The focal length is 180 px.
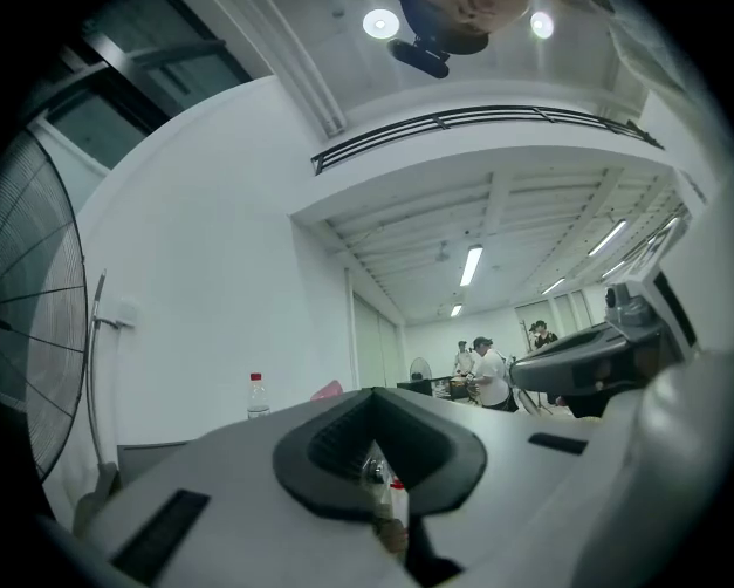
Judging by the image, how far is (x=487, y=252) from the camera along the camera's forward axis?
8.941 ft

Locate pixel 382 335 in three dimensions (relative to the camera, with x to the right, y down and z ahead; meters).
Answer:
(0.332, 0.910, 3.775)

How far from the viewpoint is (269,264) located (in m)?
1.163

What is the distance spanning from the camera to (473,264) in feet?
7.834

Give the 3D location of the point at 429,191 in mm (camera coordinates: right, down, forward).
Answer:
(653, -1086, 1657)

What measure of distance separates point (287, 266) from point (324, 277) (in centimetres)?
58.2

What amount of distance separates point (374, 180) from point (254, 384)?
1.491 meters

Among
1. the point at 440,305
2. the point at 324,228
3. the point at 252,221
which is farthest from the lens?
the point at 440,305

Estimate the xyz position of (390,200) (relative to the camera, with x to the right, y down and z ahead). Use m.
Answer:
(0.250, -1.003, 1.759)

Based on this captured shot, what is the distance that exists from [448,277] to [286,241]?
3.161 m

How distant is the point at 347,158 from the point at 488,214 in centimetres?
188.4

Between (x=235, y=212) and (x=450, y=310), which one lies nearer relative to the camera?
(x=235, y=212)

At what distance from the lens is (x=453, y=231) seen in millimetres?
2225

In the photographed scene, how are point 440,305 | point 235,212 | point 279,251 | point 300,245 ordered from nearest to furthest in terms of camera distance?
1. point 235,212
2. point 279,251
3. point 300,245
4. point 440,305

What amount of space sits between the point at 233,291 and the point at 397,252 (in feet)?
7.315

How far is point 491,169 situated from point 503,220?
1221mm

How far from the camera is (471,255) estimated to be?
86.84 inches

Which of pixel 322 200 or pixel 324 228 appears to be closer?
pixel 322 200

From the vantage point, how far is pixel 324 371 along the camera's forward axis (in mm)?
1481

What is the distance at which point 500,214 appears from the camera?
1.736 m

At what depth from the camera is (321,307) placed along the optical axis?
1.691m

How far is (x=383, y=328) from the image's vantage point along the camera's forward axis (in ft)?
13.614

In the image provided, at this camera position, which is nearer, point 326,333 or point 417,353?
point 326,333
